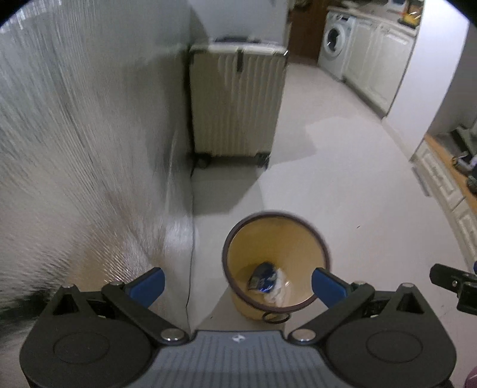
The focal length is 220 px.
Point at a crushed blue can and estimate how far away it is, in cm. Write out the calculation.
Location: (262, 281)
Opposite edges: (252, 273), (276, 282)
Size in the image = sqrt((276 - 252)^2 + (282 - 273)^2) = 26 px
Actual size: about 7.9 cm
Depth = focal length * actual size / size in the image = 220 * 7.9 / 26 = 66.8 cm
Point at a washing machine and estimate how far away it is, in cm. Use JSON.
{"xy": [335, 59], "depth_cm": 188.5}
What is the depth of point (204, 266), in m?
0.73
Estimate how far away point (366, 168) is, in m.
1.09
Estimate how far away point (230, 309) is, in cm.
65.7
